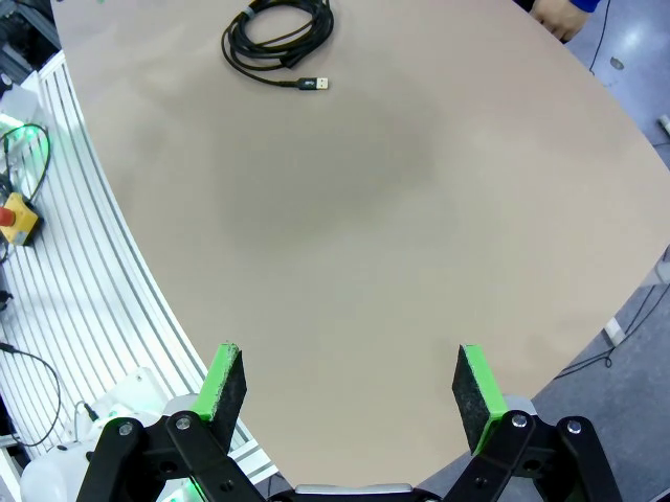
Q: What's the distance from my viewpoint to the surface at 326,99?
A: 40.1 cm
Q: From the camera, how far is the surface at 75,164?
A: 59.9 cm
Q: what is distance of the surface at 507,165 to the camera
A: 37.0 cm
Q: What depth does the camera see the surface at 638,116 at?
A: 124.7 cm
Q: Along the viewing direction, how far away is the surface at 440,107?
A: 38.8 cm
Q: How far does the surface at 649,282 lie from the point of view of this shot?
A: 78.5 cm
